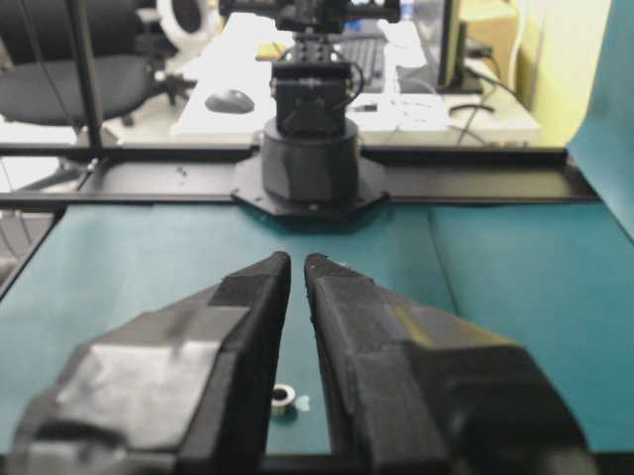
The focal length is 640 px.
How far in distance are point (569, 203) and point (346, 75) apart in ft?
1.182

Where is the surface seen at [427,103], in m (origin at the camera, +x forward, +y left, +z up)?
(1.171, -0.208, 0.261)

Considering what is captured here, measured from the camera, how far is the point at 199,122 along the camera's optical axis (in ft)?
3.583

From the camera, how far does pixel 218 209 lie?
797 millimetres

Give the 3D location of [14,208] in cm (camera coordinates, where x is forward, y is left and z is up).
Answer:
(80.4, 37.3, 4.8)

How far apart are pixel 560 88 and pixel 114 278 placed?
167.1 centimetres

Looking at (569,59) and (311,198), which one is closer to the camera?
(311,198)

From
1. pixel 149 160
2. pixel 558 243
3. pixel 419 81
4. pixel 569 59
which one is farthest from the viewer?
pixel 569 59

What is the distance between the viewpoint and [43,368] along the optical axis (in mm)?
546

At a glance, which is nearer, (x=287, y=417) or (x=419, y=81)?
(x=287, y=417)

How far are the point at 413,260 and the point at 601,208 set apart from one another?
290 millimetres

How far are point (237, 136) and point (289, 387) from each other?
0.622 m

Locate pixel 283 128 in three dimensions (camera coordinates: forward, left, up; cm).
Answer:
(70.4, 3.2, 13.0)

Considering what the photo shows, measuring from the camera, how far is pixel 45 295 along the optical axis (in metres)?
0.636

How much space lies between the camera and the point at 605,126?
0.811 m

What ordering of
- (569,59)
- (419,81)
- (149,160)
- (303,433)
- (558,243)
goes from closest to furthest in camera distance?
(303,433) → (558,243) → (149,160) → (419,81) → (569,59)

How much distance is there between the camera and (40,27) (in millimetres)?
2100

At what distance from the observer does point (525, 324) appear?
611 millimetres

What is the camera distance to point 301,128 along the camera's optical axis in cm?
69.8

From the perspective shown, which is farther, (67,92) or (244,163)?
(67,92)

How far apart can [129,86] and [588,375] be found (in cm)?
185.2

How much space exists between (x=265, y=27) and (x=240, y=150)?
877 mm

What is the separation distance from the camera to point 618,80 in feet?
2.470
